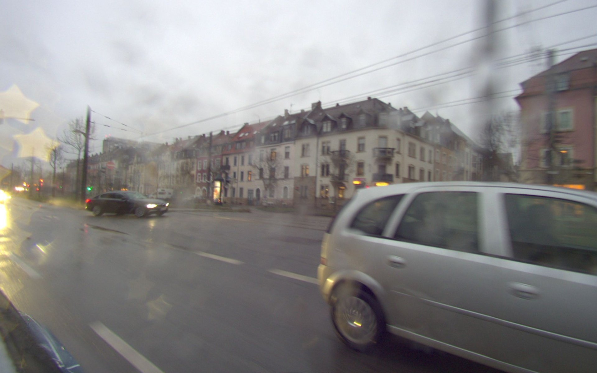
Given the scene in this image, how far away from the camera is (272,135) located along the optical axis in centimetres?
5904

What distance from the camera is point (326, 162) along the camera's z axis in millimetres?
49278

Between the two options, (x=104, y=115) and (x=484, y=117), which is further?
(x=104, y=115)

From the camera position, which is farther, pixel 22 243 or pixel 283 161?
pixel 283 161

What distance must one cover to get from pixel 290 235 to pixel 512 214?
9.38 meters

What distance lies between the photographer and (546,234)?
2.16m

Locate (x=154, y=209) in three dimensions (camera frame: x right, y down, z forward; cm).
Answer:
(-816, 140, 1817)

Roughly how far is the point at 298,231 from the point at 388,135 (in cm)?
3501

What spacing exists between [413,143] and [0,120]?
46513 millimetres

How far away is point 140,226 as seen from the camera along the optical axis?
1365cm

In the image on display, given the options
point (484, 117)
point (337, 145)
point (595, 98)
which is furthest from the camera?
point (337, 145)

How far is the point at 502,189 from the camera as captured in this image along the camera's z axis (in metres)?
2.37

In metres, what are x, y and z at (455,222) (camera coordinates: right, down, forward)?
(1.31, 0.29, 2.51)

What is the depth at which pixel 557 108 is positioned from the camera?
2969cm

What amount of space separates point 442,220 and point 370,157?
42.4 meters

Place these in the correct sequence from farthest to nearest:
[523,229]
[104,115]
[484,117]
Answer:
[104,115] → [484,117] → [523,229]

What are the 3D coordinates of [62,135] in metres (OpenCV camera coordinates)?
(-21.59, -4.50, 28.95)

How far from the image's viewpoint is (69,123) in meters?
28.9

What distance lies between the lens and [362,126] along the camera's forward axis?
45.1 m

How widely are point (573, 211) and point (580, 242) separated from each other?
20 centimetres

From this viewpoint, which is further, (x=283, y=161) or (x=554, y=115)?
(x=283, y=161)

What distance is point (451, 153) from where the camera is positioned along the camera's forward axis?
201 ft

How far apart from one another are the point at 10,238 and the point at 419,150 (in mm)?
50662
